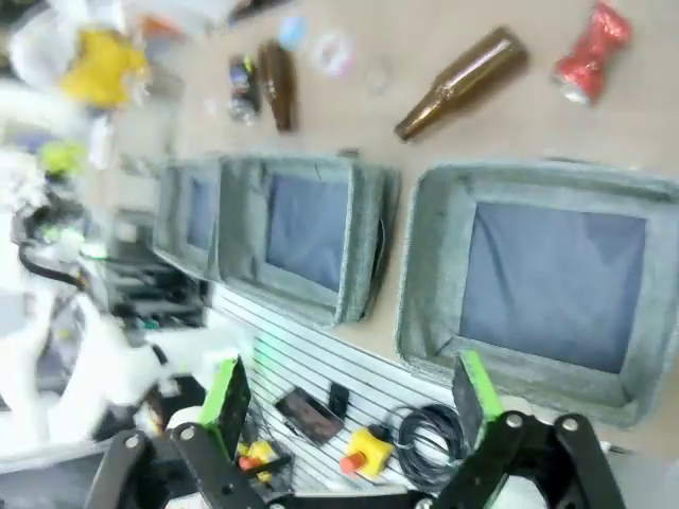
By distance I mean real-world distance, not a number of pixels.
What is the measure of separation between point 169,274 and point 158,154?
0.783m

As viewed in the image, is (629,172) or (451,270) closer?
(629,172)

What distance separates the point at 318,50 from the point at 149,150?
209.9 cm

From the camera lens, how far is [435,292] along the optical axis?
0.454m

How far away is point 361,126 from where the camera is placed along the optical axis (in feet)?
1.825

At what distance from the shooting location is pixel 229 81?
32.19 inches

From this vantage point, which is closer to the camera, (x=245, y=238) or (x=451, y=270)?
(x=451, y=270)

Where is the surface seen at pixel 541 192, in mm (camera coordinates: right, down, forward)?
(217, -74, 372)

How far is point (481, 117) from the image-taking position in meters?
0.430

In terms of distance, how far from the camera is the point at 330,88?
23.63 inches

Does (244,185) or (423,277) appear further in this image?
(244,185)

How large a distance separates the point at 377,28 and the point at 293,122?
0.740 feet

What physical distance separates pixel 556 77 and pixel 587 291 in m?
0.245

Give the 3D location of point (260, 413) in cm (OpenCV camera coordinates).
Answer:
(-20.6, 39.3, 92.9)

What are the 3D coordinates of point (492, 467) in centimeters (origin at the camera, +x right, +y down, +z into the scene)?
(3.7, 5.0, 7.8)

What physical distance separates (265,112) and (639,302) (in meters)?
0.696

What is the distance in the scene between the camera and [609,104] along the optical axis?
32.3 centimetres

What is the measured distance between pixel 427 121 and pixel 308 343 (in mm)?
550

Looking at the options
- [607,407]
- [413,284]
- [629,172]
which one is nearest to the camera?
[629,172]

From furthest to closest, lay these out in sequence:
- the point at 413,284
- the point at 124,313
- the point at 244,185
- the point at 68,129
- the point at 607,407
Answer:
the point at 68,129 → the point at 124,313 → the point at 244,185 → the point at 413,284 → the point at 607,407

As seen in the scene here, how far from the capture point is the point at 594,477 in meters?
0.067

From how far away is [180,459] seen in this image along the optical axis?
0.087 meters

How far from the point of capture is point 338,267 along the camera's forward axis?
574 mm
